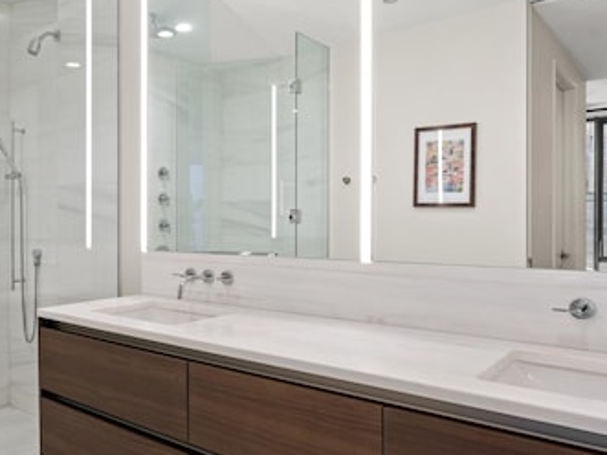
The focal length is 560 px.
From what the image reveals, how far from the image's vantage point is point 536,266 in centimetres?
174

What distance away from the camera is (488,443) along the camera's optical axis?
1191 mm

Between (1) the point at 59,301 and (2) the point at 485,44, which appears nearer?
(2) the point at 485,44

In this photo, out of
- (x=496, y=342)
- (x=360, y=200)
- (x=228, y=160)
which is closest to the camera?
(x=496, y=342)

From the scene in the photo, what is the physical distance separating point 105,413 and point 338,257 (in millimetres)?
974

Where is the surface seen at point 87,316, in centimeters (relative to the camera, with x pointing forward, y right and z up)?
(196, -79, -32)

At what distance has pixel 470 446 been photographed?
1212mm

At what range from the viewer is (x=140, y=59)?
257cm

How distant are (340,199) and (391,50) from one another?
1.78 feet

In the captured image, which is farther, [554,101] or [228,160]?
[228,160]

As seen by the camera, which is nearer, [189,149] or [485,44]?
[485,44]

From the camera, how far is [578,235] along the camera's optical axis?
5.51 ft

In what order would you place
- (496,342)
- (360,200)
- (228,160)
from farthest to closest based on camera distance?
(228,160) → (360,200) → (496,342)

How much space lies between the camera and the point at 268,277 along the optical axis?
86.2 inches

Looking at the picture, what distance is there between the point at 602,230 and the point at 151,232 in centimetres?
176

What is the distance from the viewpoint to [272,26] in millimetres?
2250

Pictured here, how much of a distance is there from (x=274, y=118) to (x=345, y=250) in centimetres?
62

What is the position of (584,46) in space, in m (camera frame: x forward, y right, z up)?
(1.69, 0.76, 0.51)

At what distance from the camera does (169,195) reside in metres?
2.56

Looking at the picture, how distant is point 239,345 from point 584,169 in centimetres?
107

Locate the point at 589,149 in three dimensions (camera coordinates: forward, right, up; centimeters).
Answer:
(169, 77, 22)

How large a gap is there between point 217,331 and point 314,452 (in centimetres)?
51

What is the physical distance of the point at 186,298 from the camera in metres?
2.41
